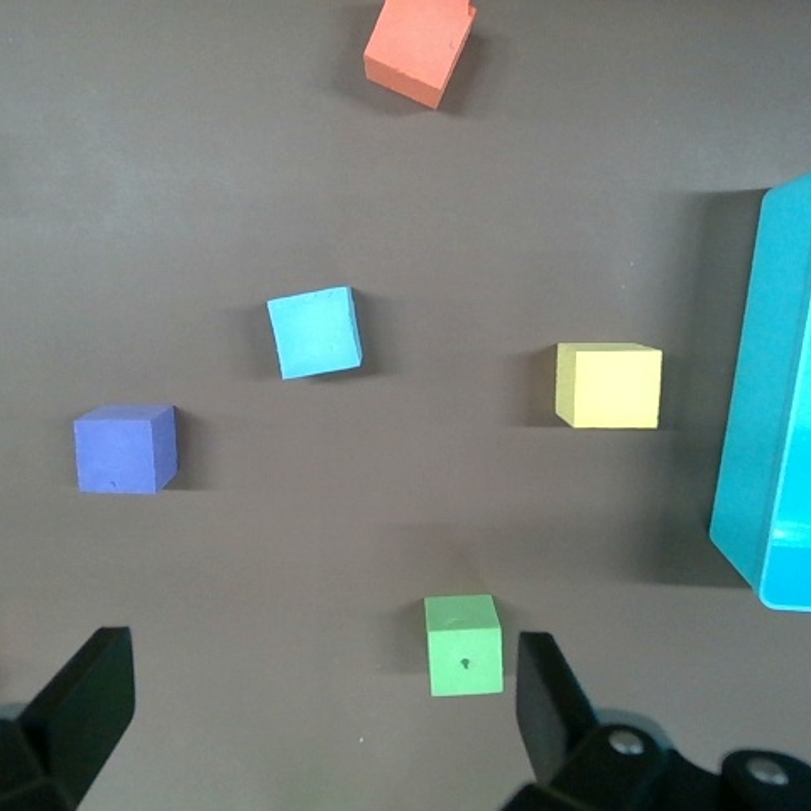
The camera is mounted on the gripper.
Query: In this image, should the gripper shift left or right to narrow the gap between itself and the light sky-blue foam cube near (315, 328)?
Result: Left
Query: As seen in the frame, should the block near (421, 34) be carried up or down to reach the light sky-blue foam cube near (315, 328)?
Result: Down
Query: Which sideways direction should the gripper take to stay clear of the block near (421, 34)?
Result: Left
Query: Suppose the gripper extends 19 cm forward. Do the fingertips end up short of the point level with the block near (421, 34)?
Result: Yes
